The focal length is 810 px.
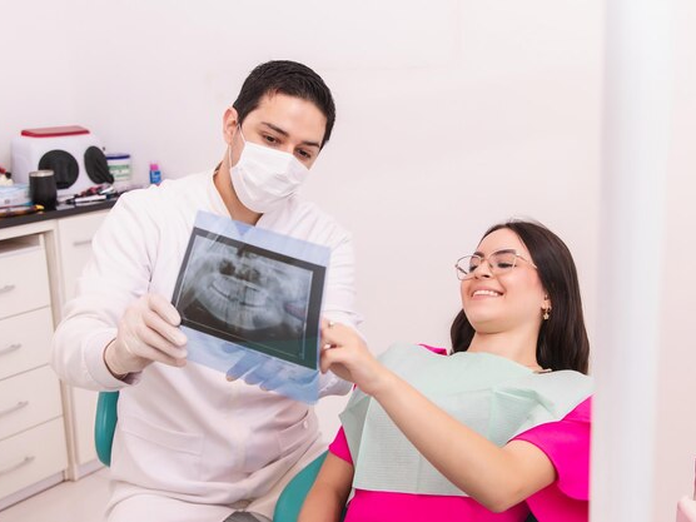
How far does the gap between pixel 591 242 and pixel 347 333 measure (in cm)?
117

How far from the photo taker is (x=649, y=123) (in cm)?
54

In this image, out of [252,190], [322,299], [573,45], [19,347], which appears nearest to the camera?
[322,299]

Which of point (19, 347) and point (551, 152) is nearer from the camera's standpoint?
point (551, 152)

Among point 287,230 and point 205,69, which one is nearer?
point 287,230

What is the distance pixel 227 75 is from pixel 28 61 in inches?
34.8

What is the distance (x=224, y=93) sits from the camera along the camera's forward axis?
2814mm

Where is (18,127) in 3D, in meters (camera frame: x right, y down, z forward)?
(-1.26, -0.51, 3.12)

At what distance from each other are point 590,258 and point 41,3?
7.53 feet

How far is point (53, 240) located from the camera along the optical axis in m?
2.71

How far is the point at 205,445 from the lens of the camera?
162cm

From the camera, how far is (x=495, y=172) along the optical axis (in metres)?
2.25

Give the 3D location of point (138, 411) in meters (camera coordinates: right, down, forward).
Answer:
(-0.42, 0.30, 1.64)

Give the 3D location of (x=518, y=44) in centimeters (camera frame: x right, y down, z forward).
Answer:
(46, -58, 217)

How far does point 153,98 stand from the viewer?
120 inches

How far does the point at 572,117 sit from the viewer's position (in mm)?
2098

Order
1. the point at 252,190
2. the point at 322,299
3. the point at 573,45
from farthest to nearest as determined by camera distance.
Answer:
the point at 573,45
the point at 252,190
the point at 322,299

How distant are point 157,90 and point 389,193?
108 centimetres

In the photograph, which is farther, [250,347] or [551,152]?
[551,152]

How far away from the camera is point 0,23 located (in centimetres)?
301

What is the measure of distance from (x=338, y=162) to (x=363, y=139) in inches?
4.8

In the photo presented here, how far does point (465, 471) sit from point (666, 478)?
3.89 ft

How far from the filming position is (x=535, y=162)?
2.17m
